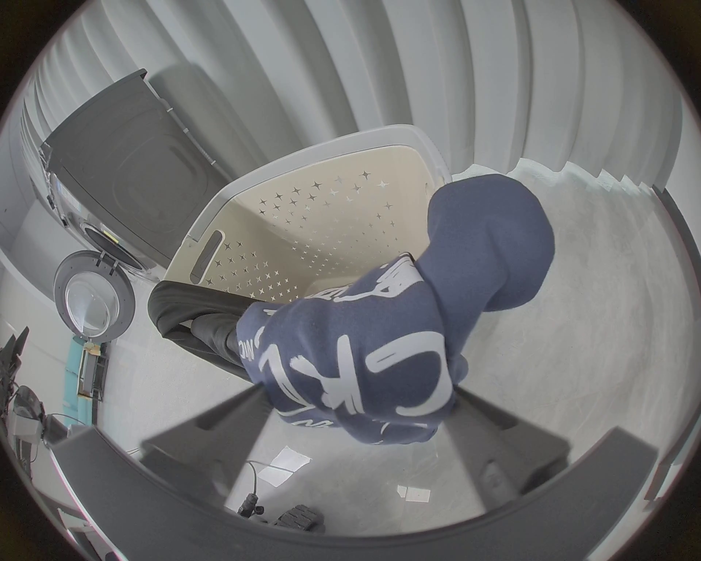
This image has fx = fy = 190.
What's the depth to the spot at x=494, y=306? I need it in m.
Maybe 0.077m.
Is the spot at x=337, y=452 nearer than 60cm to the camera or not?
yes
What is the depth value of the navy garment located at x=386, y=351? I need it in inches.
The navy garment located at x=386, y=351 sits about 2.5in away.
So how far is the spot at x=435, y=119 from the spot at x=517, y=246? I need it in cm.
approx 64.4cm
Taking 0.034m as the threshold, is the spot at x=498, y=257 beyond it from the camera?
yes
